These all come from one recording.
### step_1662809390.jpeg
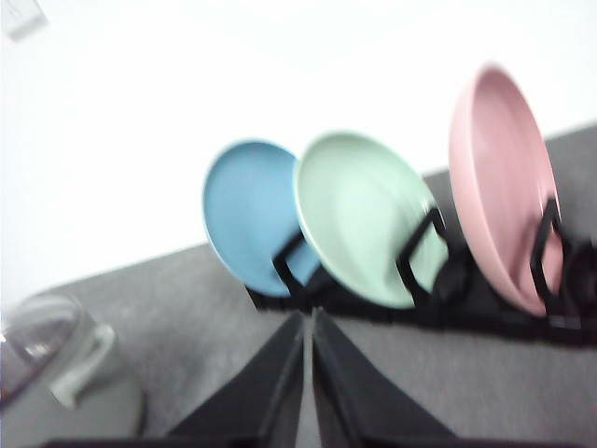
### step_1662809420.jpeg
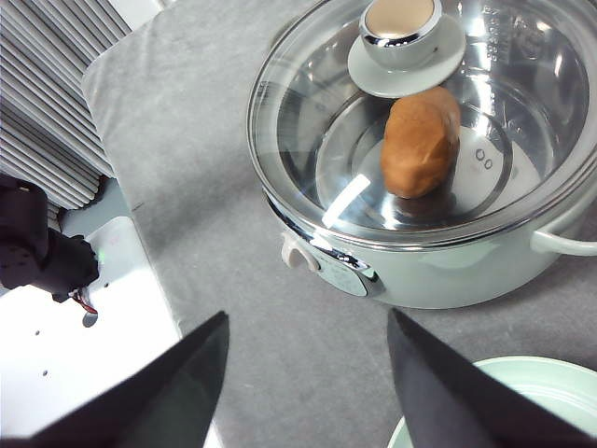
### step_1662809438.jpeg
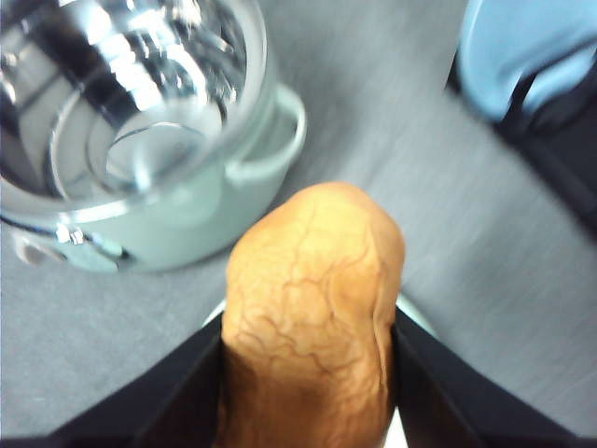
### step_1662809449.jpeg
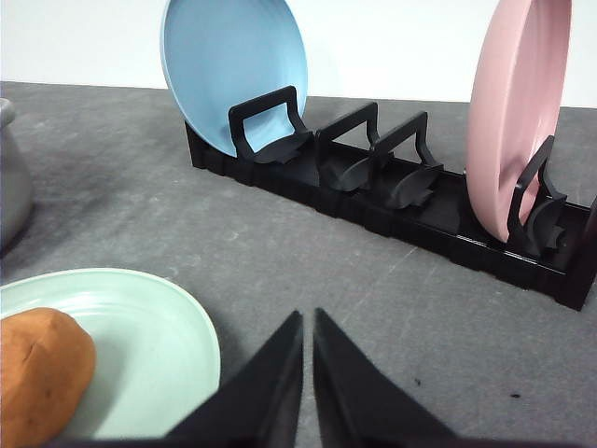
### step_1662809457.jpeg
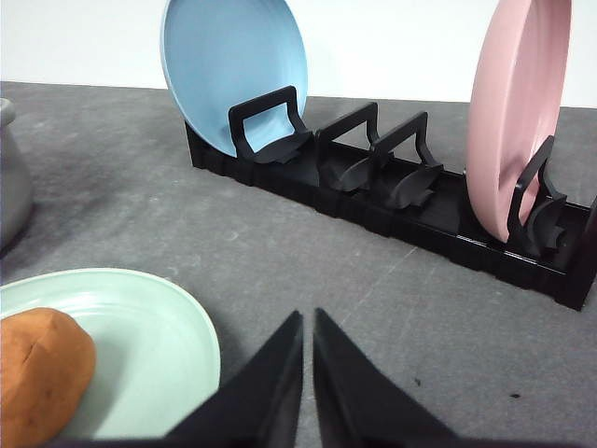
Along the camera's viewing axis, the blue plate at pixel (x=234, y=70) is 47.5 centimeters out.
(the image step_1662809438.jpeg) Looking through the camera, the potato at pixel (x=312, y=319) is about 9.5 centimeters away.
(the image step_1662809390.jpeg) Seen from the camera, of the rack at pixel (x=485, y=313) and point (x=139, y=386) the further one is point (x=139, y=386).
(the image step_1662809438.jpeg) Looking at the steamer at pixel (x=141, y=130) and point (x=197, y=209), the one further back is the steamer at pixel (x=141, y=130).
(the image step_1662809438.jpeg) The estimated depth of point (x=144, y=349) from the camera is 35.9 centimeters.
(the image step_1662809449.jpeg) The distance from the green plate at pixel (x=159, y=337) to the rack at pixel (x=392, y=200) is 21.5 centimeters.
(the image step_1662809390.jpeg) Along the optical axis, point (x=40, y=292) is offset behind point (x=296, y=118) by 29.5 centimeters.
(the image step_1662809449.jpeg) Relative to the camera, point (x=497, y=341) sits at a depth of 27.0 centimeters.
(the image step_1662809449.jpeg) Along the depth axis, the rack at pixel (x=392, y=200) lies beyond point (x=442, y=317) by 7.8 centimeters.
